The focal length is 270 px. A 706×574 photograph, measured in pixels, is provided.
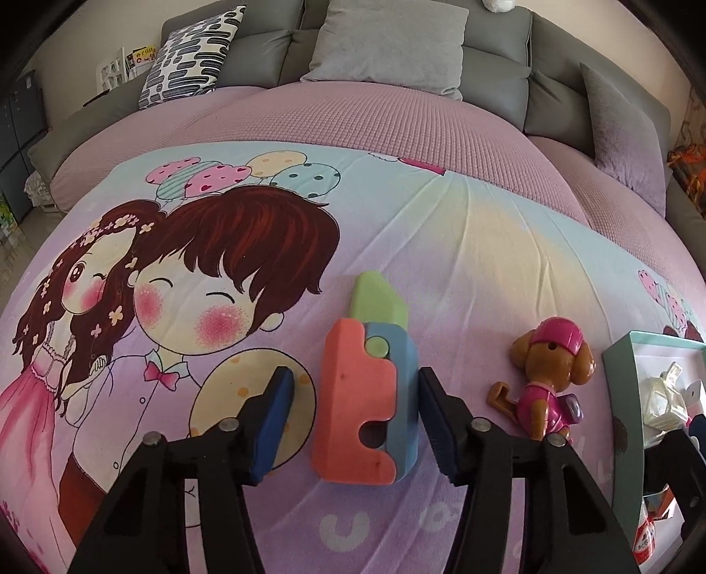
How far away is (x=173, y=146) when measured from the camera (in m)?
0.31

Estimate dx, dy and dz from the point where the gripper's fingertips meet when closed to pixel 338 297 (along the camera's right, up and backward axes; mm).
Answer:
(-7, 38, -14)

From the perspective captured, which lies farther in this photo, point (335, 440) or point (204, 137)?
point (204, 137)

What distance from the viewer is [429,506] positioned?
0.299 ft

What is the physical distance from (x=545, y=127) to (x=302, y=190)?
845 millimetres

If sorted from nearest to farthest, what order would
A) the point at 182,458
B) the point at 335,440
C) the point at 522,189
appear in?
the point at 182,458 < the point at 335,440 < the point at 522,189

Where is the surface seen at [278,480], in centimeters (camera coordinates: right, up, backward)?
(-3.2, -7.6, -9.6)

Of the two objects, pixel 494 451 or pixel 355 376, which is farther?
pixel 355 376

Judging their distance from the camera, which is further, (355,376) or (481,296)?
(481,296)

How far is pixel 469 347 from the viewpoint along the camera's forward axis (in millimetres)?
134

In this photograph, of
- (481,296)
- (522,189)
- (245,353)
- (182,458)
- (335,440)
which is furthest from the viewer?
(522,189)

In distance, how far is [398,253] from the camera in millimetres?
165

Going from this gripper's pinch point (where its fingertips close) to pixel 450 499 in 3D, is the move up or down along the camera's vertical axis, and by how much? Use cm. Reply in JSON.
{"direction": "down", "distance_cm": 5.3}

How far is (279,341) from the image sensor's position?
0.428 feet

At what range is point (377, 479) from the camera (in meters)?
0.08

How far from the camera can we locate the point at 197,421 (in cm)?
10.6

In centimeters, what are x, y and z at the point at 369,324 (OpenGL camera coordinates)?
(0.8, -0.9, -11.7)

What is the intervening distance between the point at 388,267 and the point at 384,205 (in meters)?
0.06

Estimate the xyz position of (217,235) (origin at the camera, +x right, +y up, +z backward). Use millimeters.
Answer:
(-91, 46, -164)

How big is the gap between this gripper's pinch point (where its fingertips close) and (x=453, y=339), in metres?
0.06

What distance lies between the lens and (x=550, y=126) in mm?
518

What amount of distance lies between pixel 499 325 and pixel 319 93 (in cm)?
53.0

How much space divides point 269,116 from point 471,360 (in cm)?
43.5

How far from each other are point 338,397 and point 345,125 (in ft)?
1.16

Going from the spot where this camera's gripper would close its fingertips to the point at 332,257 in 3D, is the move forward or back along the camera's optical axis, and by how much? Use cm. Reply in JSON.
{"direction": "forward", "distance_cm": 2.9}

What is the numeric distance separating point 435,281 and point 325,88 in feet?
1.80

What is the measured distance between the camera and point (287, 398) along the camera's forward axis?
107mm
